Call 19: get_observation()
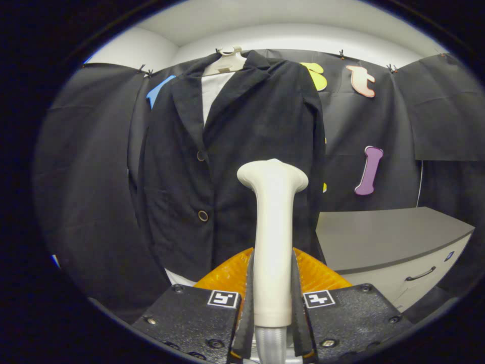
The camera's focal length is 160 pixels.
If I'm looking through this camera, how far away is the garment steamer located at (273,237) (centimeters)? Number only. 12.1
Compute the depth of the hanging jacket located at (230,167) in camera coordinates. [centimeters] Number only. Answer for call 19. 29.4
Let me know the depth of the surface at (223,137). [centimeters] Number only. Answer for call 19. 29.3
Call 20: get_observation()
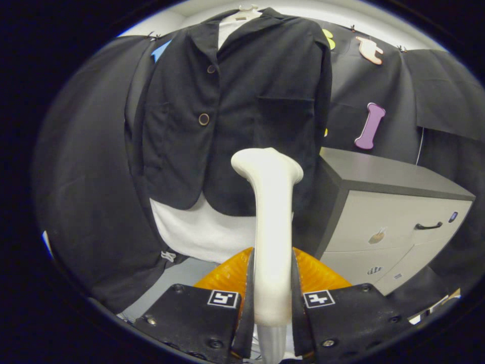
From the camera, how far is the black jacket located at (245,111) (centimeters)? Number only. 26.0
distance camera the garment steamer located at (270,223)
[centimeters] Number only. 13.1
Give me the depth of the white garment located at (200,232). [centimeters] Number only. 33.4
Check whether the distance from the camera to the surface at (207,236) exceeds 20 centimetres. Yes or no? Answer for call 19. yes
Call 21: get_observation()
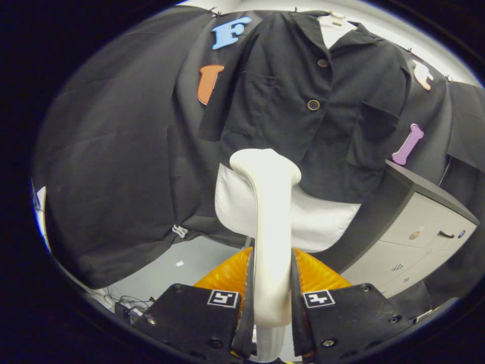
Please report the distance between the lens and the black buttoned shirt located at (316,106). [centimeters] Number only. 25.0
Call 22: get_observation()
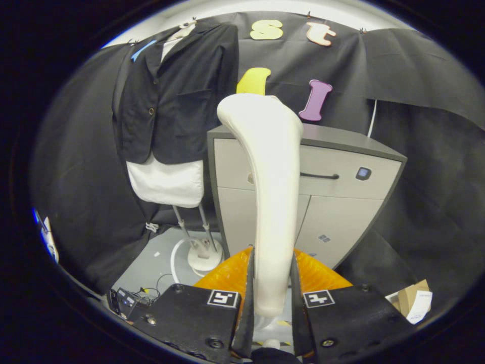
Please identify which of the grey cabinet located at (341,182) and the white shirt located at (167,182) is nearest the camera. grey cabinet
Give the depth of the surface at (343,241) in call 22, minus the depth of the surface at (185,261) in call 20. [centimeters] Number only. -83.9
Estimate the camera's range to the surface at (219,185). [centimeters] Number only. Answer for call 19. 29.7
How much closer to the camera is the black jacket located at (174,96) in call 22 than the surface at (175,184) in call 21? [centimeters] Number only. 72.1
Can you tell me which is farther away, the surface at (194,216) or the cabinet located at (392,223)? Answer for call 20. surface at (194,216)
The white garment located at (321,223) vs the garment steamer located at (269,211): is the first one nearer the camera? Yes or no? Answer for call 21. no
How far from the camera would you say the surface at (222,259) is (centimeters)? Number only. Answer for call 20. 35.6
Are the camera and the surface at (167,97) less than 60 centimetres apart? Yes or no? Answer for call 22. yes
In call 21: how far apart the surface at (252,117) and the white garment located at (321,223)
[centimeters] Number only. 29.6
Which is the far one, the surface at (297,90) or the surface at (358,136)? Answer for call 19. surface at (358,136)
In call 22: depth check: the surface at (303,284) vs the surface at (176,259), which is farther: surface at (176,259)
